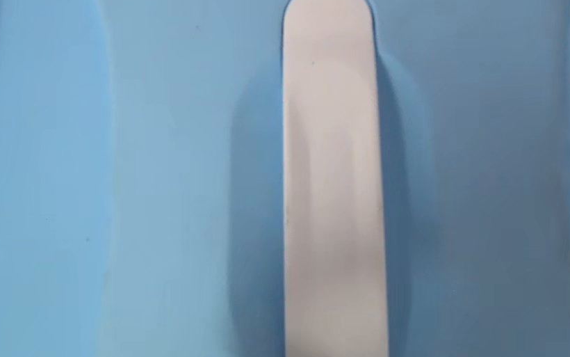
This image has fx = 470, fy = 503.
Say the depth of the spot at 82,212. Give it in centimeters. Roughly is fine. 13
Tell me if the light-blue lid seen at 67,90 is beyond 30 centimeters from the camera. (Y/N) N
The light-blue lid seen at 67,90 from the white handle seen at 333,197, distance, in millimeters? 78
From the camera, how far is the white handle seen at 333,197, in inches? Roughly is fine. 4
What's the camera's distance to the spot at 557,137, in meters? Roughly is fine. 0.12
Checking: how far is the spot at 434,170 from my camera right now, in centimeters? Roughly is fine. 12
